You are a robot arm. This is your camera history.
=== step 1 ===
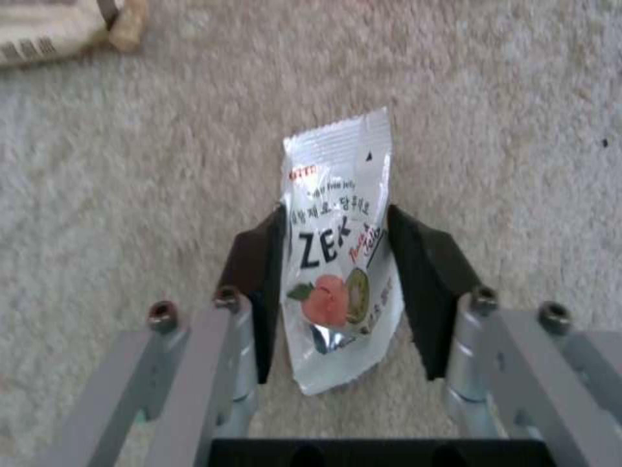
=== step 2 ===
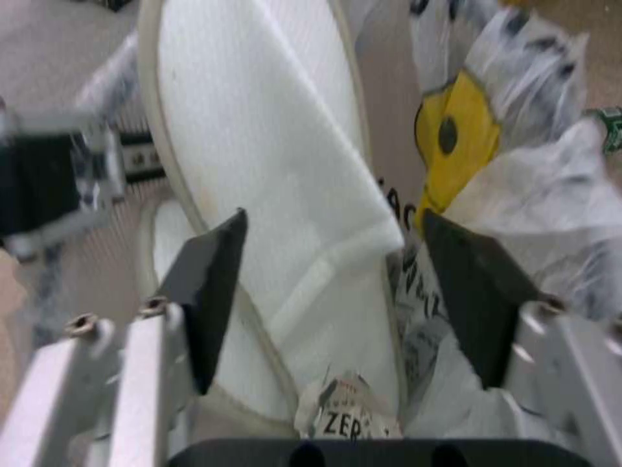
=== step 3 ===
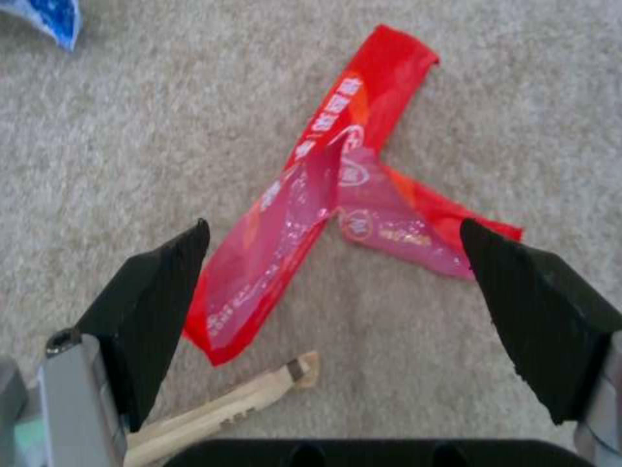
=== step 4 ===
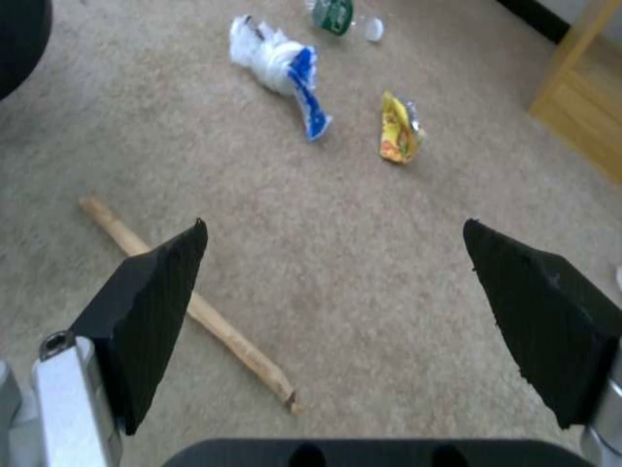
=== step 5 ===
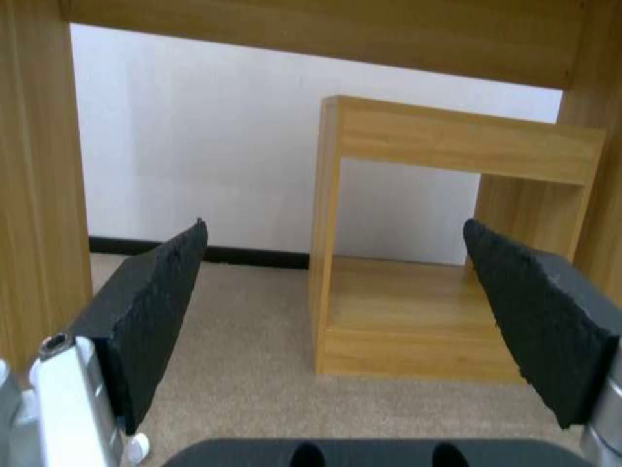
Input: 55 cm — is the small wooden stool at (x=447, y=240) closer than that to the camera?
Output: nope
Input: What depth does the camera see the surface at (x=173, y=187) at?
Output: 110.3 cm
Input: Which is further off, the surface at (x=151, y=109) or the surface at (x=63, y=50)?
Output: the surface at (x=151, y=109)
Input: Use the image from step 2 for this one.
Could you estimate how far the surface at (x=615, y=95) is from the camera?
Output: 59.0 cm
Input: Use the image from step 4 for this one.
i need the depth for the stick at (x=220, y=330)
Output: 27.9 cm
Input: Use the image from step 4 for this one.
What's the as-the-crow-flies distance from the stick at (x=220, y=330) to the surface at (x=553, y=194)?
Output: 58.5 cm
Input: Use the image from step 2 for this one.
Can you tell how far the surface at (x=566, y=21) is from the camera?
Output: 73.2 cm
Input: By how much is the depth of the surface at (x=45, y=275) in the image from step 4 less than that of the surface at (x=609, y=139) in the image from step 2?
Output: 21.1 cm
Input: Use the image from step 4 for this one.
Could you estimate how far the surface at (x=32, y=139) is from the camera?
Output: 32.5 cm
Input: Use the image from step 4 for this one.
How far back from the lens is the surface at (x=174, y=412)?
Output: 24.6 cm
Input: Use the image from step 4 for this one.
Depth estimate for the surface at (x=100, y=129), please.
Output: 35.4 cm
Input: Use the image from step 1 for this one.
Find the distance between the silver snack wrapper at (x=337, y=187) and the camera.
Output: 12.4 cm
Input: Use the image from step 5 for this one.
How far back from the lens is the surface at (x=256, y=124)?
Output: 108.0 cm
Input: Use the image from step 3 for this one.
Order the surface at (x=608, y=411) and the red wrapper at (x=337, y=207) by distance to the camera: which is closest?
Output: the surface at (x=608, y=411)
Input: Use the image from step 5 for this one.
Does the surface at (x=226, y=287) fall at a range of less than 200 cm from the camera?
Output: yep
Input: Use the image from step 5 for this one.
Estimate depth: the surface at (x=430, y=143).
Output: 64.4 cm
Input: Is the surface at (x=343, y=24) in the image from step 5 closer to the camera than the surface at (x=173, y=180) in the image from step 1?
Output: nope
